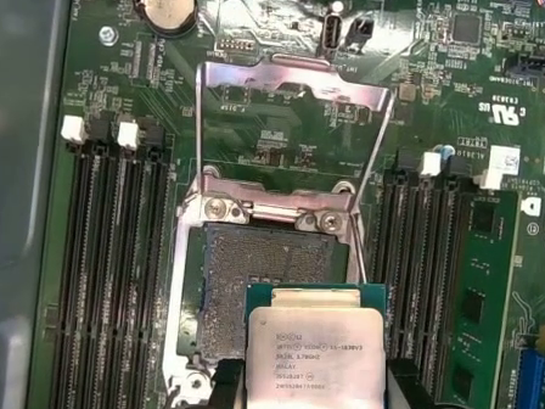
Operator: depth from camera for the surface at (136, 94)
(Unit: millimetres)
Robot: 196 mm, roughly.
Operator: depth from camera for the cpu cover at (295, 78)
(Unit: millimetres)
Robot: 197 mm, roughly.
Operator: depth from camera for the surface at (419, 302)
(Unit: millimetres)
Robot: 198 mm, roughly.
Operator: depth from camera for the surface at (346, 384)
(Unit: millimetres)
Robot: 151 mm, roughly.
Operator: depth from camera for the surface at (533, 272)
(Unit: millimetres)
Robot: 201 mm, roughly.
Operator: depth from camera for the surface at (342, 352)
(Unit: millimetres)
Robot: 151 mm, roughly.
